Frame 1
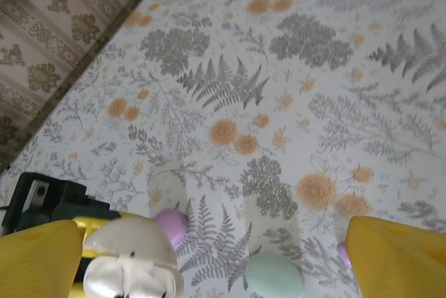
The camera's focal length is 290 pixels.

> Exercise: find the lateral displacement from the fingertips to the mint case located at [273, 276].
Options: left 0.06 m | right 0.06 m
right 0.06 m
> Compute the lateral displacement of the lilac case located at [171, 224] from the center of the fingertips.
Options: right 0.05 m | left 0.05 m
left 0.05 m
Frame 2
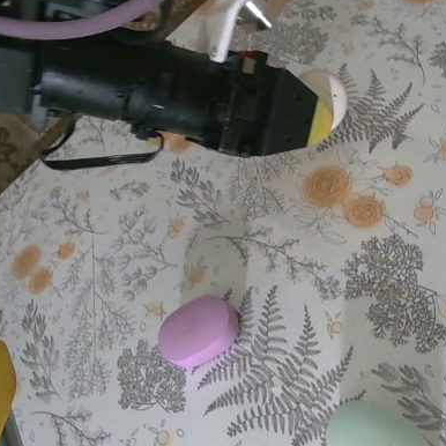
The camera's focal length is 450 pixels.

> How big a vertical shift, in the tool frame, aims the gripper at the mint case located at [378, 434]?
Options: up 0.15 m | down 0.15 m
down 0.15 m
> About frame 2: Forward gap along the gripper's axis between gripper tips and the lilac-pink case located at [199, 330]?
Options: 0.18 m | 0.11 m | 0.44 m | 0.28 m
0.18 m
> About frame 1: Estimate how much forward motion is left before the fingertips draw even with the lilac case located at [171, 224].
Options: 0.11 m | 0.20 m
0.20 m
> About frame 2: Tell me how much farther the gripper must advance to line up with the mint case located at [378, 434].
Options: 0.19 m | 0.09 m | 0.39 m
0.09 m
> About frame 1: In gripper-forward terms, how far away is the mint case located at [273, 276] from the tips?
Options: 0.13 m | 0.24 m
0.13 m
